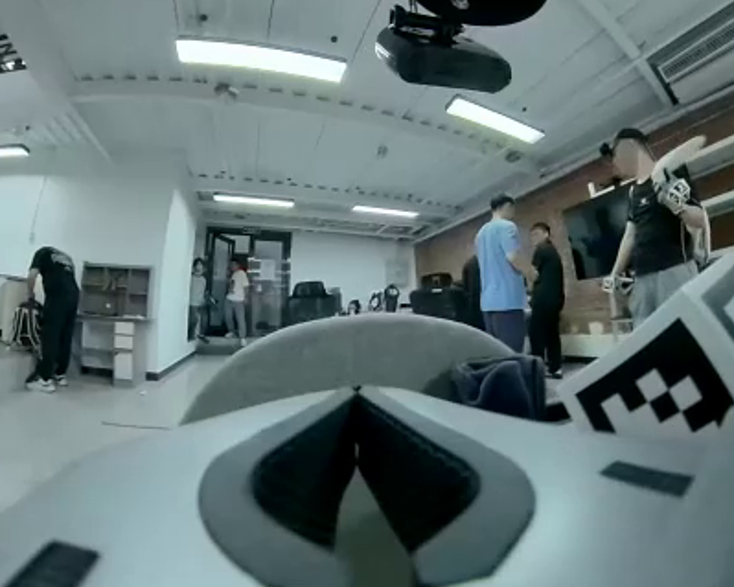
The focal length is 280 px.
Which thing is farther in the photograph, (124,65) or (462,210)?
(462,210)

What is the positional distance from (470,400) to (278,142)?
3.445 meters

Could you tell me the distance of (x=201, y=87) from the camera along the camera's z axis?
5.803 feet

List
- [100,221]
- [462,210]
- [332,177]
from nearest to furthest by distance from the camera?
1. [100,221]
2. [332,177]
3. [462,210]

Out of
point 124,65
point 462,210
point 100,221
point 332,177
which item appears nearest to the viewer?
point 124,65

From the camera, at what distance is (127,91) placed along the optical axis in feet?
4.952

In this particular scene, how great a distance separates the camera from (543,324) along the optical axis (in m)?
2.787

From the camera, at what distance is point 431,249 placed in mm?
5095

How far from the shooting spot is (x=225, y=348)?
13.936 feet

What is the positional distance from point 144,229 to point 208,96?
173.3 centimetres

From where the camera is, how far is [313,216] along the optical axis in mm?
4543

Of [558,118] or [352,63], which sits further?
[558,118]

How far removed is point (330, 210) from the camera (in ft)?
15.140

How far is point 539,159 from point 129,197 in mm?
5386

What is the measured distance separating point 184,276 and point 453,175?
165.49 inches

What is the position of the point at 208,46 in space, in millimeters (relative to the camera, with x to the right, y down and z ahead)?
(-967, -1481, 1130)

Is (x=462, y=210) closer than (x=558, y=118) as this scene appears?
No

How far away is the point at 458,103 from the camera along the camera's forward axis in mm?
1881

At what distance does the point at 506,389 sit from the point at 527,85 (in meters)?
3.012

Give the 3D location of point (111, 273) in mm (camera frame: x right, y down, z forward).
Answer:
(-2760, -122, 2327)

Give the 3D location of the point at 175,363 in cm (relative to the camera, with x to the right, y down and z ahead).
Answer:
(-242.9, 97.4, 312.6)

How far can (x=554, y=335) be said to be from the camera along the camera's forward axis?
2.809 metres

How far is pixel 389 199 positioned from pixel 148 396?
4.358 m
